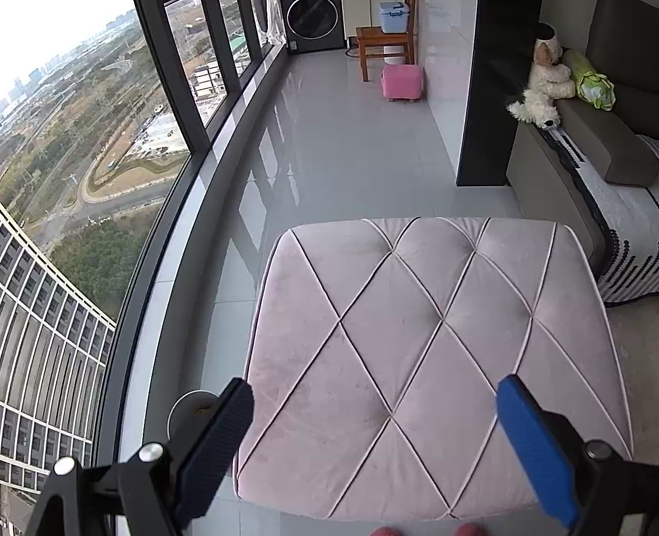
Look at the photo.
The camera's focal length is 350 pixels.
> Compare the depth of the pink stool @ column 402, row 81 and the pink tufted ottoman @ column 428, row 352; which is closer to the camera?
the pink tufted ottoman
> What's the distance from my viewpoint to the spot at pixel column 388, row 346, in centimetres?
51.4 centimetres
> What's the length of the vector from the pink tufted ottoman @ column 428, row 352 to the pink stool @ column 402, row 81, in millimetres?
2119 millimetres
